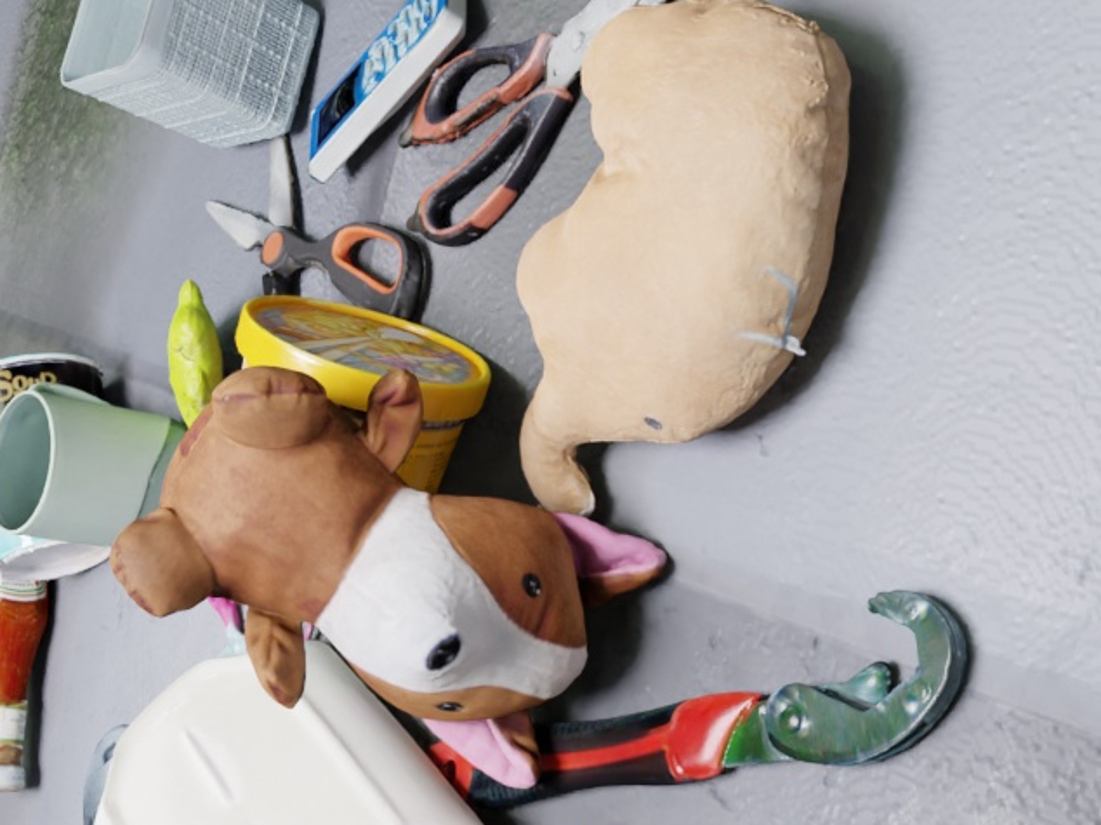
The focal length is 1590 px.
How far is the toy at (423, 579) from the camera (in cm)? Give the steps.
Endpoints: (187, 427), (568, 688)
Real size: about 18.6 cm
Apparent size = sqrt((568 - 187)^2 + (688 - 427)^2) = 462 px
Depth = focal length * real size / apparent size = 1590 * 18.6 / 462 = 64.0 cm
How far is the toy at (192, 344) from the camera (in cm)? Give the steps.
Endpoints: (185, 281), (195, 419)
Real size: about 7.9 cm
Apparent size = sqrt((195 - 185)^2 + (419 - 281)^2) = 138 px
Depth = focal length * real size / apparent size = 1590 * 7.9 / 138 = 91.0 cm
